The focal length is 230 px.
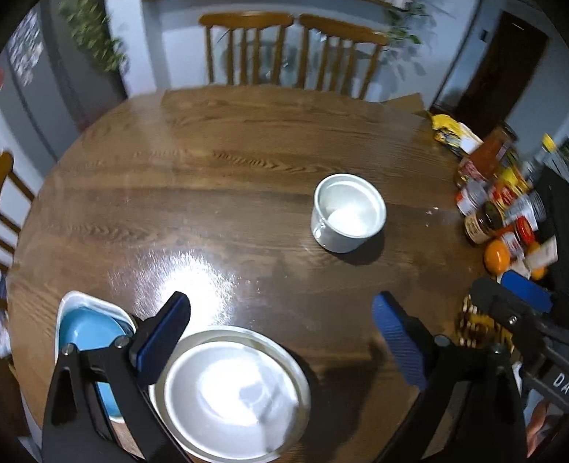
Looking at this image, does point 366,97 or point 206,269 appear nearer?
point 206,269

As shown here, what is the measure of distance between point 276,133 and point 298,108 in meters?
0.103

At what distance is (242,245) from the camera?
10.65 inches

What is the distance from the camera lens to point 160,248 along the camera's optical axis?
257 millimetres

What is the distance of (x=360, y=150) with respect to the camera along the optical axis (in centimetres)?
37.4

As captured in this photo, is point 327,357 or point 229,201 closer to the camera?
point 327,357

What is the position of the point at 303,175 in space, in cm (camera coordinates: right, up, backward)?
(2.9, 8.5, -33.2)

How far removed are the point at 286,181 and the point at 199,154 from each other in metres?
0.154

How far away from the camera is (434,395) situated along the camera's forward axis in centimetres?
4.2

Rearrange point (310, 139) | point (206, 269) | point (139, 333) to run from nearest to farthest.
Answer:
point (139, 333) → point (206, 269) → point (310, 139)

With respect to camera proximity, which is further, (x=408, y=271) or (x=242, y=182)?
(x=242, y=182)

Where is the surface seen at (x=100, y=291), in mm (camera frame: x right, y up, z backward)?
(-246, -80, -217)

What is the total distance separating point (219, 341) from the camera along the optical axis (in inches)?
6.75

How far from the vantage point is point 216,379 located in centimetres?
18.3

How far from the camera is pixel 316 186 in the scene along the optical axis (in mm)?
324

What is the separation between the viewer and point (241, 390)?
0.178 meters

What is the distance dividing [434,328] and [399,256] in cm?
11.7

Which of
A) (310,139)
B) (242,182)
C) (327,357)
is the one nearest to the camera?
(327,357)

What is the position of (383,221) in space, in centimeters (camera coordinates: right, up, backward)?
(10.9, 1.1, -23.0)

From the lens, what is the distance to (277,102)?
16.67 inches

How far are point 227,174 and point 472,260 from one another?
44.0cm

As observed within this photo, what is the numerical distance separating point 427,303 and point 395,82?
4.515 ft

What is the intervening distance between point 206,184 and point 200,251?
0.340 feet
